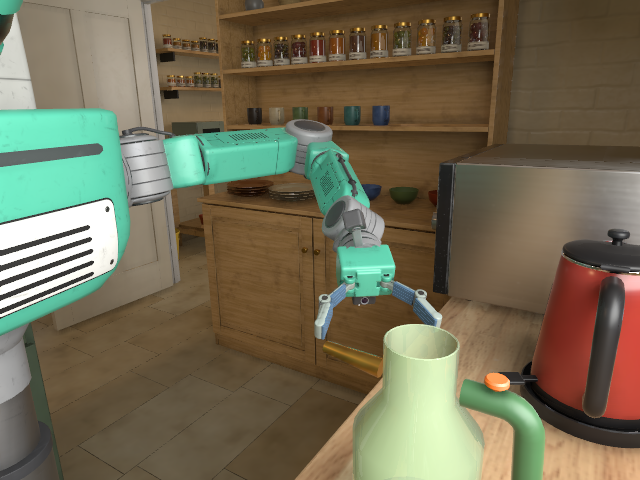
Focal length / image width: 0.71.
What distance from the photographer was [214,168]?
0.824 m

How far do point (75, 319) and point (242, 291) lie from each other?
1279 millimetres

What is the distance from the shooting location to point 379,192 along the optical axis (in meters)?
2.246

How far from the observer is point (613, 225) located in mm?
775

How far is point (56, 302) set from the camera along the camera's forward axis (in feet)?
1.854

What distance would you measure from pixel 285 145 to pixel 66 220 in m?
0.451

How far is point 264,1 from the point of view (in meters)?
2.478

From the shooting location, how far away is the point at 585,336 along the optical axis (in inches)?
21.88

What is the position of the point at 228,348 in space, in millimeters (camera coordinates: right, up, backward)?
(-519, -615, -2621)

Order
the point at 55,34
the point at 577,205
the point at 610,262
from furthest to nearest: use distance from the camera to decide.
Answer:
the point at 55,34 > the point at 577,205 > the point at 610,262

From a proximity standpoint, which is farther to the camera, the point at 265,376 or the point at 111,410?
the point at 265,376

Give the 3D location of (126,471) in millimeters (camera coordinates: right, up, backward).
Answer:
(-729, -872, -1743)

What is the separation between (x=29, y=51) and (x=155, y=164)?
7.856ft

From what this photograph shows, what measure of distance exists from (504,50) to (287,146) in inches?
49.82

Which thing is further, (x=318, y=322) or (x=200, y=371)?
(x=200, y=371)

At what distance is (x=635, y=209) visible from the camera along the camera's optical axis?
29.63 inches

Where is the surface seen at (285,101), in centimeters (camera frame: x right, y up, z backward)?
(-19.1, 76.8, -256.3)

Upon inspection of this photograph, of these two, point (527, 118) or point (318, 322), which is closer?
point (318, 322)

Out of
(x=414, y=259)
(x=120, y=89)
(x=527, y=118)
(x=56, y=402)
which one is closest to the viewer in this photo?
(x=414, y=259)

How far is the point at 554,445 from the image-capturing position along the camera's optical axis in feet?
1.830

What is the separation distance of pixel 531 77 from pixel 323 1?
94.6cm

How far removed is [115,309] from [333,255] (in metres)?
1.873

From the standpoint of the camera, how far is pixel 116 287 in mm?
3147
